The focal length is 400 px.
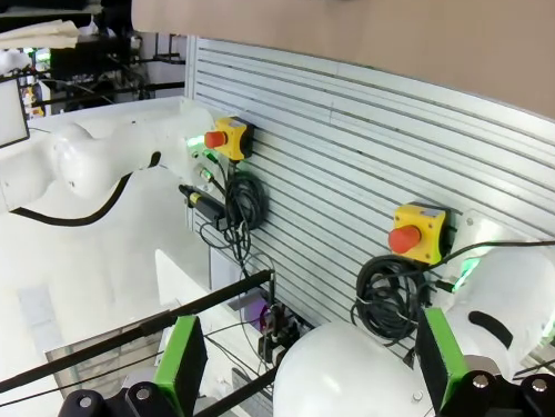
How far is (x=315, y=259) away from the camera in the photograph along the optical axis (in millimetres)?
866

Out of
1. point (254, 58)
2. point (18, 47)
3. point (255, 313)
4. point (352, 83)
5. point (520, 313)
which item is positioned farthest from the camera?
point (18, 47)

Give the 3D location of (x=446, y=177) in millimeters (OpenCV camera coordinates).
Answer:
(260, -48, 585)

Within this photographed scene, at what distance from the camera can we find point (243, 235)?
0.982m

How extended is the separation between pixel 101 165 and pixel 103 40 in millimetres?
2477

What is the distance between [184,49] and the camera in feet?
8.029

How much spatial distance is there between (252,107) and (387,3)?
0.490 m

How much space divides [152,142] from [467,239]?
2.273 feet

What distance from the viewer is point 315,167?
79.3 centimetres

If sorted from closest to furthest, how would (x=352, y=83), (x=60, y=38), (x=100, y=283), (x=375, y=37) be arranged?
1. (x=375, y=37)
2. (x=352, y=83)
3. (x=60, y=38)
4. (x=100, y=283)

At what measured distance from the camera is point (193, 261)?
2.400m

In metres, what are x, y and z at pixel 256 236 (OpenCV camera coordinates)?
(-0.051, 0.069, 1.002)

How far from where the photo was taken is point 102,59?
279.2cm

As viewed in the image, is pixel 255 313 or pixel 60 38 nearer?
pixel 255 313

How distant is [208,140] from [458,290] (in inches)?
23.53

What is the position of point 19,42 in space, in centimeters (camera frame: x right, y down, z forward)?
(-120.6, -75.3, 149.2)

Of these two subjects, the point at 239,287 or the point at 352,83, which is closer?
the point at 352,83

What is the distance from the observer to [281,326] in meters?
0.931

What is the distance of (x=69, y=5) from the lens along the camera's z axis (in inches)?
63.20

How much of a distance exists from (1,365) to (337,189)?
202.9 centimetres

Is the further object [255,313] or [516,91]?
[255,313]

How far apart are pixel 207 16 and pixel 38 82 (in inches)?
95.68

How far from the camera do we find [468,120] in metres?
0.533
